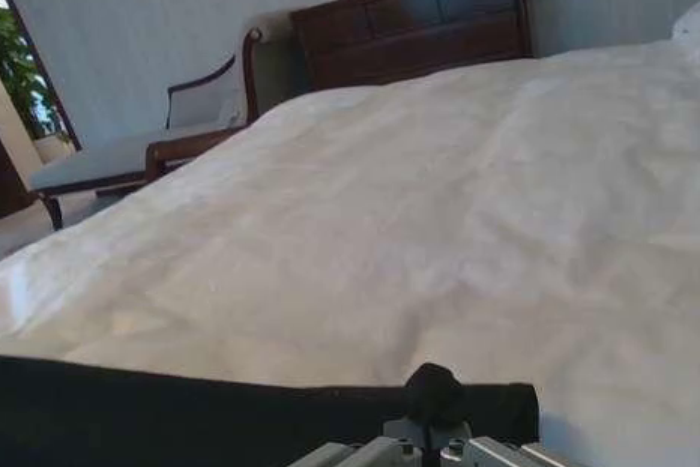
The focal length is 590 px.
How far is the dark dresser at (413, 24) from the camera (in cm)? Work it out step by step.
Actual span ≈ 111.8 cm
Opposite edges: (303, 45), (526, 3)
Span in the image = sqrt((526 - 303)^2 + (45 - 3)^2) = 227 px
Depth = focal length * actual span / span in the image = 590 * 111.8 / 227 = 290.6 cm
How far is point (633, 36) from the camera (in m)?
2.997
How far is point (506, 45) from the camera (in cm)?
275.6
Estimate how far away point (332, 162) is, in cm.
83.1
